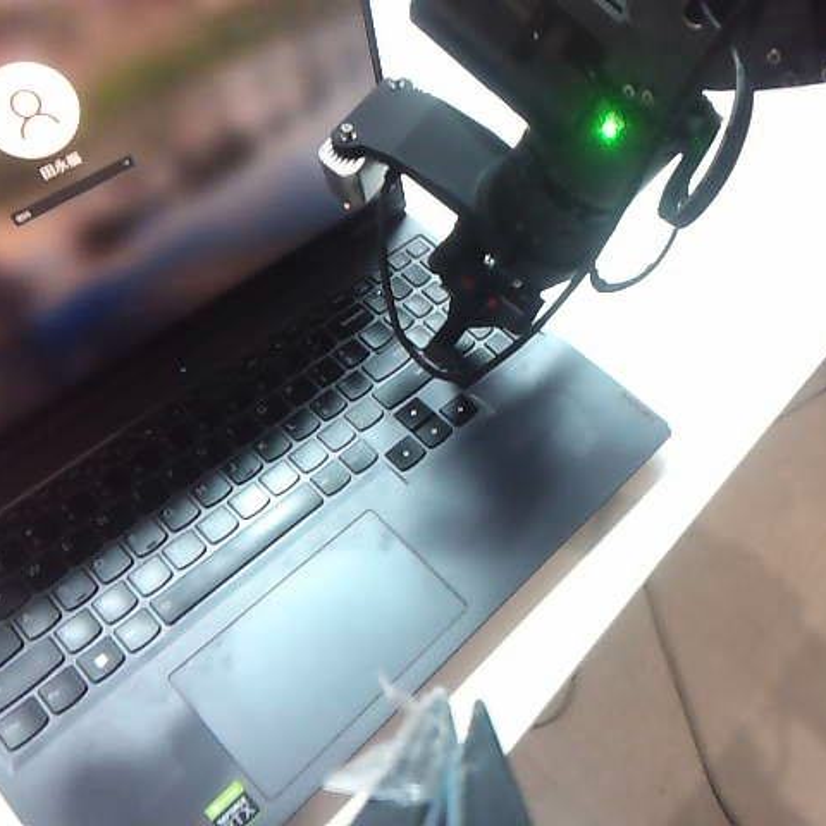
Q: Ignore everything else; how wide is the trackpad located at (288, 675)?
A: 2.9 in.
